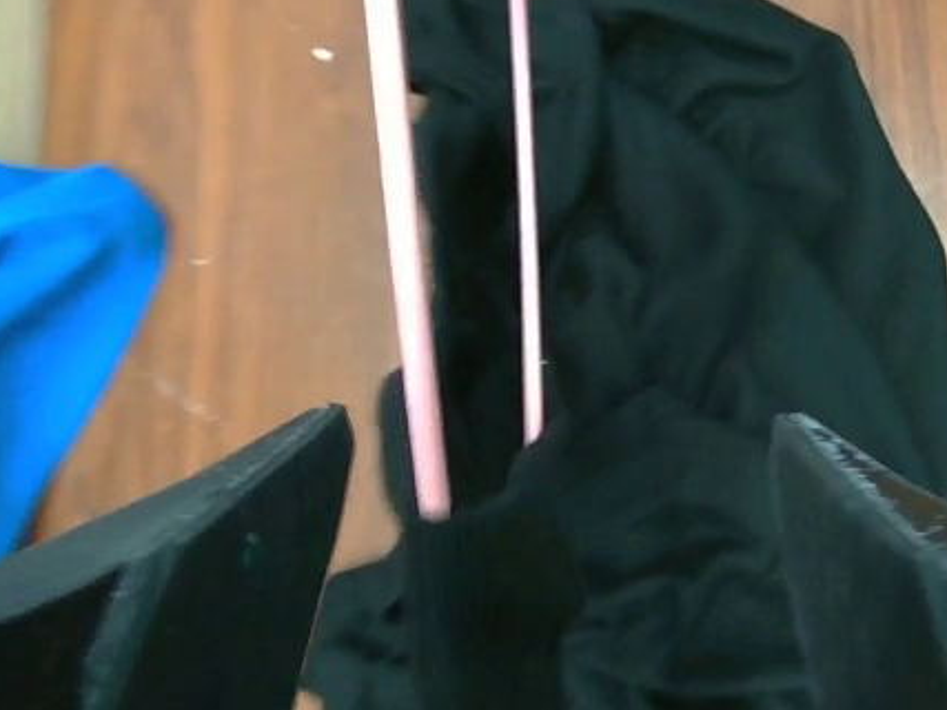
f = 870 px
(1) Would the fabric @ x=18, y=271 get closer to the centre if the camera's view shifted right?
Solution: no
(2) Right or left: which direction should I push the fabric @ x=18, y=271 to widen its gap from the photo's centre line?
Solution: left
